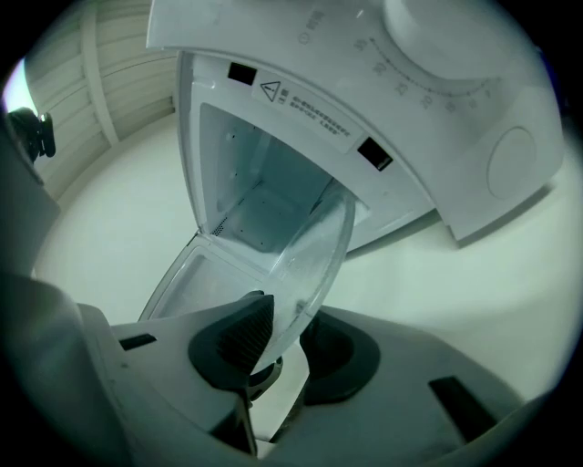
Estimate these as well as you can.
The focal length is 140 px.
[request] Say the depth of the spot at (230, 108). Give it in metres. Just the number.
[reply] 0.079
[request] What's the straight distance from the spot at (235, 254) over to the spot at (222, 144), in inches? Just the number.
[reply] 9.5
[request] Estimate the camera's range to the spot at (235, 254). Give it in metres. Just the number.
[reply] 0.320
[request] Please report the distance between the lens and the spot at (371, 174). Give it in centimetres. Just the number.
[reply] 8.1
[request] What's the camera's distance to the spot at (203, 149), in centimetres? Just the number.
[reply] 12.4
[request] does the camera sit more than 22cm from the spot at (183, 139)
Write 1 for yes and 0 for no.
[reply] 0
